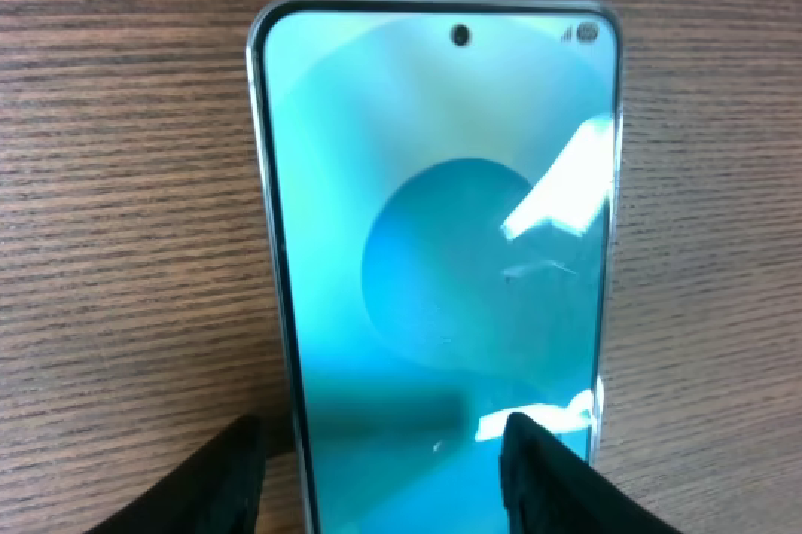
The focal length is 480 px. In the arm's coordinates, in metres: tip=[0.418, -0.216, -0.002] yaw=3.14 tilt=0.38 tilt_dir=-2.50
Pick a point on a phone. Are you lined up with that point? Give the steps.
Phone: pixel (436, 104)
Where the gripper would land: (379, 434)
Gap right in the picture ≈ 0.009 m
Gap up in the picture ≈ 0.063 m
Picture right, in the arm's axes = (cos(yaw), sin(yaw)) = (cos(3.14), sin(3.14)) = (-1.000, 0.002)
Picture up, in the arm's axes = (-sin(yaw), cos(yaw)) = (-0.002, -1.000)
Move = gap right × picture right + gap up × picture up = 0.009 × (-1.000, 0.002) + 0.063 × (-0.002, -1.000) = (-0.009, -0.063) m
New position = tip + move = (0.418, -0.216) + (-0.009, -0.063) = (0.409, -0.279) m
Distance to move = √((-0.009)² + (-0.063)²) = 0.064 m
Lined up (within 0.02 m)? 0.064 ≥ 0.02, so no
